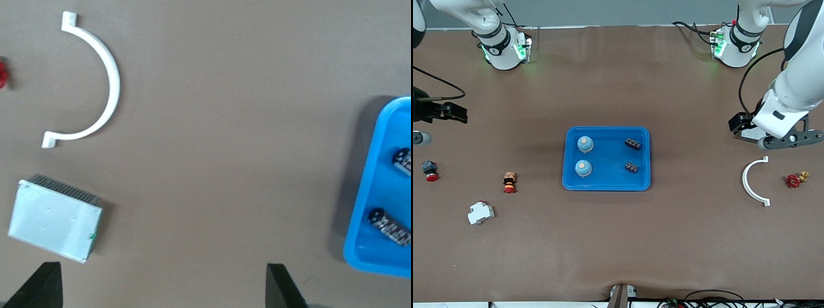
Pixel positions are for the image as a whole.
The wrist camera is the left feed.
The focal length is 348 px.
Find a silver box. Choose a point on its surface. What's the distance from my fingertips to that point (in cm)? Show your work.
Where the fingertips would meet: pixel (163, 281), depth ≈ 16.4 cm
Silver box: pixel (56, 220), depth ≈ 52.6 cm
Forward = object depth − fingertip depth = 52.6 − 16.4 = 36.2 cm
Right of the fingertips ≈ -18.7 cm
Down from the fingertips ≈ 4.4 cm
Straight-line distance = √(forward² + right² + down²) = √(36.2² + (-18.7)² + 4.4²) = 41.0 cm
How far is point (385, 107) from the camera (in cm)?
45.8
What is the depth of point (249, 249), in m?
0.556
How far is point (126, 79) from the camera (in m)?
0.506
